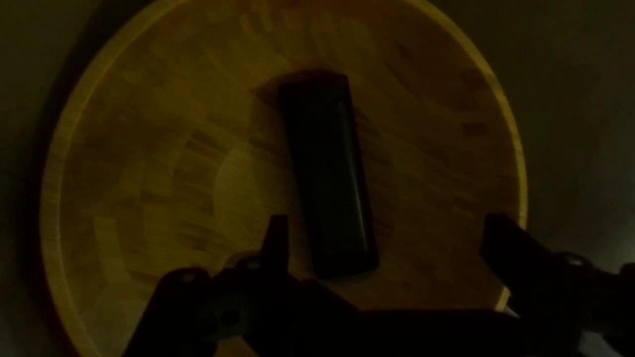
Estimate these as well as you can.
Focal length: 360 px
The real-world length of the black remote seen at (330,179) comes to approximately 172 mm.
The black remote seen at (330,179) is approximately 54 mm in width.
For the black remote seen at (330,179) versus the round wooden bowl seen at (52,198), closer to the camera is the round wooden bowl.
